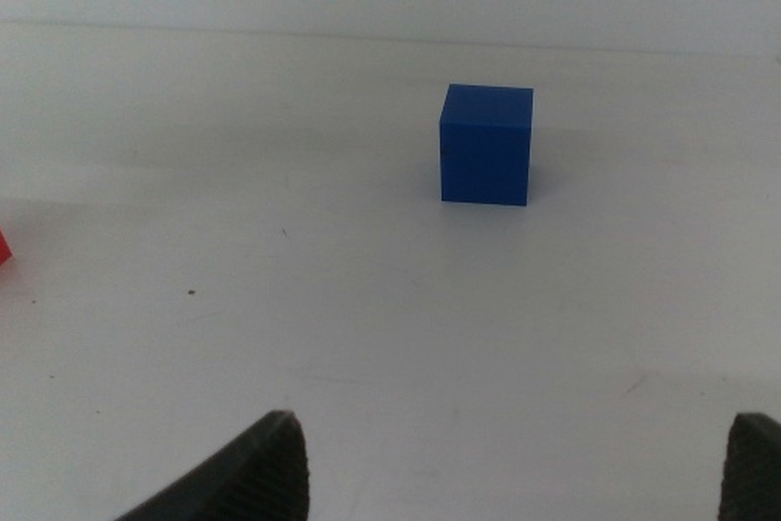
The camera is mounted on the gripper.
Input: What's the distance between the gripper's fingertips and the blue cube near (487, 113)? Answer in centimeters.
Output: Roughly 30.0 cm.
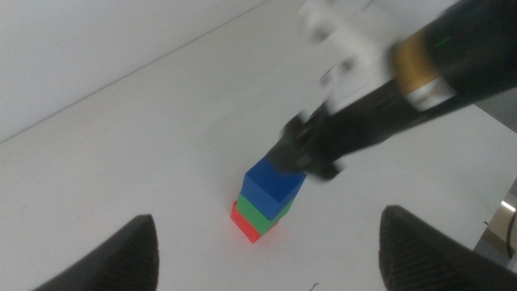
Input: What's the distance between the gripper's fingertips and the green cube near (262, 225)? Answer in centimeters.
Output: Roughly 33.3 cm.
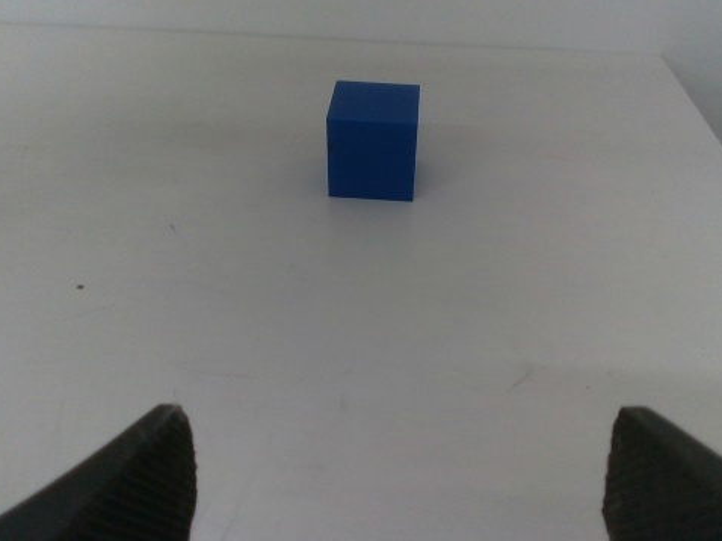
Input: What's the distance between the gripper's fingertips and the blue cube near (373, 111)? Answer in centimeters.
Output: Roughly 29.8 cm.
